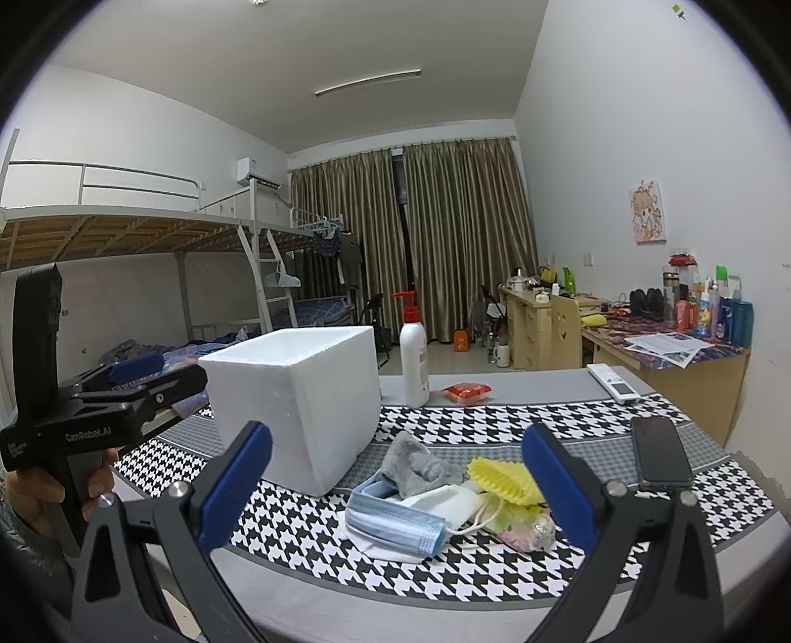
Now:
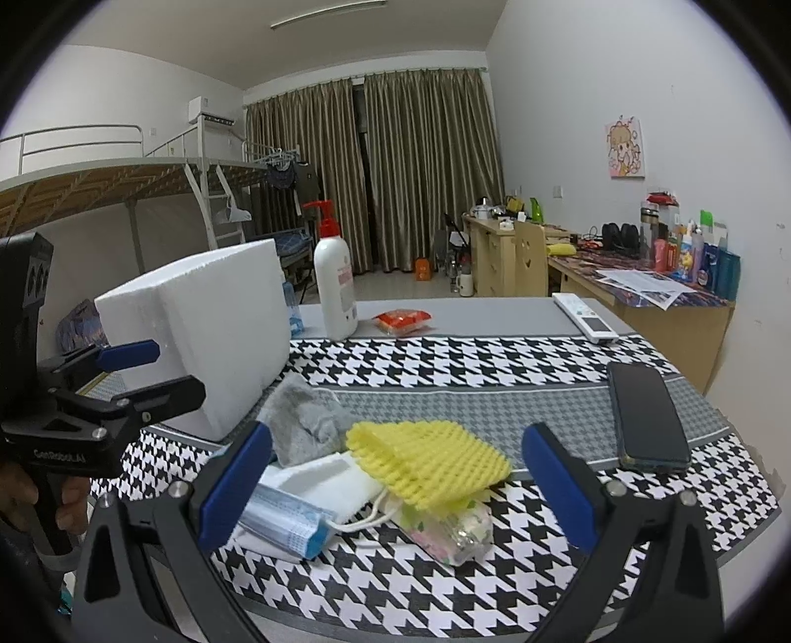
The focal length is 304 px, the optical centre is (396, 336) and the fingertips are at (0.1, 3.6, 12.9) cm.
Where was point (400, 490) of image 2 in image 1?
[506, 494]
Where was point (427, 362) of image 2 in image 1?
[492, 425]
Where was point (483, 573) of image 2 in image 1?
[550, 558]
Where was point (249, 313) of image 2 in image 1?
[356, 386]
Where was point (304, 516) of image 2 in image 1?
[430, 526]
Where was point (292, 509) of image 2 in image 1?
[422, 521]
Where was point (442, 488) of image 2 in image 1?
[531, 491]
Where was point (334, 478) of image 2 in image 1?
[447, 501]
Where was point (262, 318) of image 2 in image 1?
[362, 391]
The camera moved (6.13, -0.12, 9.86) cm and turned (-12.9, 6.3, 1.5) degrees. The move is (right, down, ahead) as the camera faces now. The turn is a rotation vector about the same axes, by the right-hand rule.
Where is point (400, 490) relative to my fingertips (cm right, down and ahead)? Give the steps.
In image 1: (506, 494)
Lens distortion: too large to triangulate
Estimated depth ≈ 12.9 cm
Right of the camera ≈ 0.2 cm
Down from the camera ≈ 7.2 cm
From the fingertips = (right, down, depth) - fingertips = (0.2, 7.2, 12.9) - (0.1, 3.6, 12.9) = (0.1, 3.6, 0.0) cm
Between the fingers? no
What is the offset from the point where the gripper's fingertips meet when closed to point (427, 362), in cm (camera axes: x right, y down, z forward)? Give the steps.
In image 1: (492, 425)
Lens distortion: too large to triangulate
Estimated depth ≈ 36.1 cm
Right of the camera = (x - centre x) × depth / focal length = (427 - 396) × 36.1 / 304 = 3.7 cm
Down from the camera = (y - centre y) × depth / focal length = (362 - 336) × 36.1 / 304 = 3.1 cm
From the fingertips = (right, down, depth) - fingertips = (3.7, 3.1, 36.1) - (0.1, 3.6, 12.9) = (3.6, -0.5, 23.2) cm
Between the fingers? no
